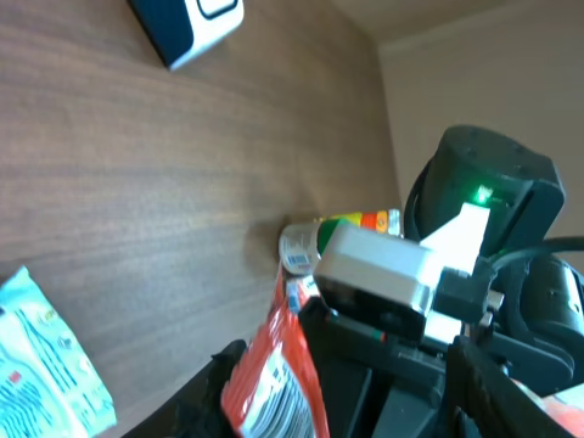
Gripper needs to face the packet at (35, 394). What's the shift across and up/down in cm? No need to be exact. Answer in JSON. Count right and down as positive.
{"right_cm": -18, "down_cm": 11}
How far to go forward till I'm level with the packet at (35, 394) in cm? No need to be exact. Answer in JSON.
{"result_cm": 8}
